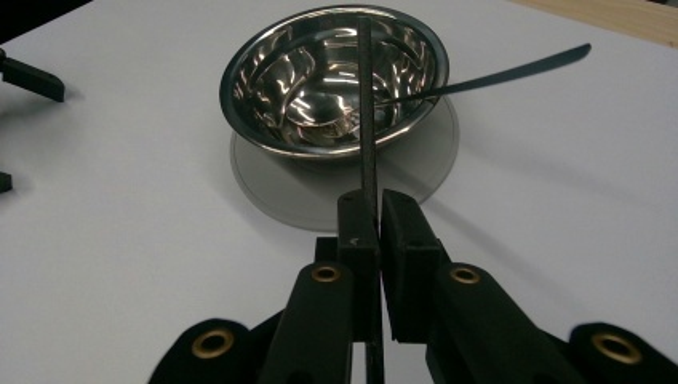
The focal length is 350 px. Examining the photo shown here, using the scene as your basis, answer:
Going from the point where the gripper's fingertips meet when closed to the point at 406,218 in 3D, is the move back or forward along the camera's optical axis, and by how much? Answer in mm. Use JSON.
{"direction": "back", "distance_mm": 26}

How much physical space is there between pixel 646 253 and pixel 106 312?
295mm

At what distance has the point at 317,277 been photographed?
2.81 inches

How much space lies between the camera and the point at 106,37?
0.36 metres

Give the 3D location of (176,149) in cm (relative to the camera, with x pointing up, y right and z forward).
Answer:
(3.2, -12.0, 25.8)

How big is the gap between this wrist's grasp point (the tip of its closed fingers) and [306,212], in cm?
10.3

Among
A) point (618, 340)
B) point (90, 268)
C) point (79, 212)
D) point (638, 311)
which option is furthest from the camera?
point (79, 212)

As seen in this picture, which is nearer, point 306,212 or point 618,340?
point 618,340

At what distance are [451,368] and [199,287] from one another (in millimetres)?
168

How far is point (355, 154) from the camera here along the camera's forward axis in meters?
0.18

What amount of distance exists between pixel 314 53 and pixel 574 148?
7.31 inches

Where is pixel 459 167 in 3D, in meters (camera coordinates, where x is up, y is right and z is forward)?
(0.016, 0.078, 0.220)

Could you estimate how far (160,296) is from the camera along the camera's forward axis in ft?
0.65

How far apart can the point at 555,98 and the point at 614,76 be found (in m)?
0.05

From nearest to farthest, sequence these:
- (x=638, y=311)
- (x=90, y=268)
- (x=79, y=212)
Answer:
(x=638, y=311)
(x=90, y=268)
(x=79, y=212)

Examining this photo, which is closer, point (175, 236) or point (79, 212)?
point (175, 236)

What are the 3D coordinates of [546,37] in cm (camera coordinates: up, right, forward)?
(12.6, 16.8, 27.8)

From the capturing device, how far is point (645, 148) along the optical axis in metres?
0.21

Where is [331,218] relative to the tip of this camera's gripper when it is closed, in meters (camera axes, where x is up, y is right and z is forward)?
(-0.007, -0.013, 0.094)

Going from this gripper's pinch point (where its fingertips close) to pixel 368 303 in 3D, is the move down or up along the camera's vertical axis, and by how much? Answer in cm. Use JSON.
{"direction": "down", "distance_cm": 1.7}

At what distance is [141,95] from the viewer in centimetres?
29.8

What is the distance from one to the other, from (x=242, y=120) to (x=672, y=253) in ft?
0.78

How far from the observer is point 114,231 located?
225 millimetres

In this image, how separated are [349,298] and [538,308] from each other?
14.8 cm

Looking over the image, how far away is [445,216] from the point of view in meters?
0.20

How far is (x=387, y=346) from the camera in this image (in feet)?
0.55
